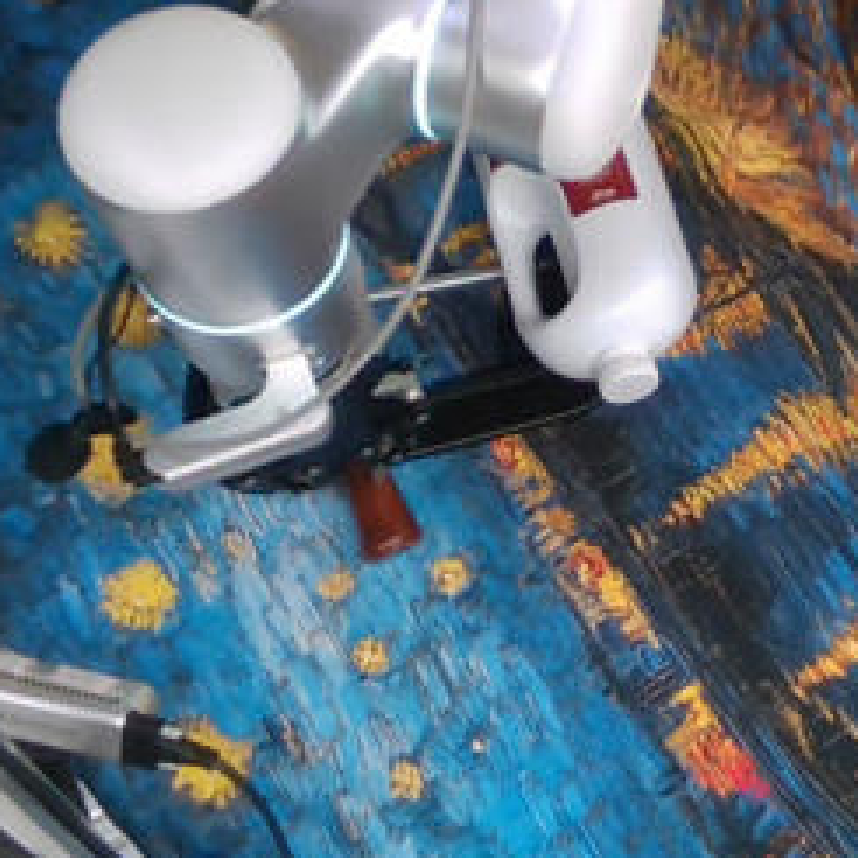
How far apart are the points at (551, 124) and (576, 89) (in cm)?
1.9
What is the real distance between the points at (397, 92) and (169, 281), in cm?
12.4
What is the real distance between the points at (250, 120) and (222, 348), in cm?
17.0
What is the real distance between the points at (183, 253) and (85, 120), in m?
0.076
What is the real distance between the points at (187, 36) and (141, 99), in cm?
3.1
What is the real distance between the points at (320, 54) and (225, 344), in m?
0.155
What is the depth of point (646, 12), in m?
0.687
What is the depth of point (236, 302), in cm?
69.5
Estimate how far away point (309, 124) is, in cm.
64.6
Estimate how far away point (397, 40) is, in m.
0.673
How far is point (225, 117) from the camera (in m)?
0.599
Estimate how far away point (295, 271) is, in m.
0.695
